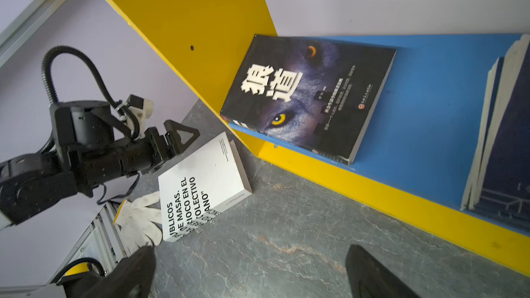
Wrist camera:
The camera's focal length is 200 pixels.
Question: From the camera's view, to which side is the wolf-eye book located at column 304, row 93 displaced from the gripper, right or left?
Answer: Right

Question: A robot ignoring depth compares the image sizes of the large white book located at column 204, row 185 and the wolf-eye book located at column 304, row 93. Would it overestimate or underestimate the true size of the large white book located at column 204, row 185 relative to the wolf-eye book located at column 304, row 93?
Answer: Underestimate

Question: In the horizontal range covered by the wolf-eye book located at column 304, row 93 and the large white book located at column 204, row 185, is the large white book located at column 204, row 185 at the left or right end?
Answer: Left

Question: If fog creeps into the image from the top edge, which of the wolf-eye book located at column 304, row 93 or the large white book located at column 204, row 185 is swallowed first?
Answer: The wolf-eye book

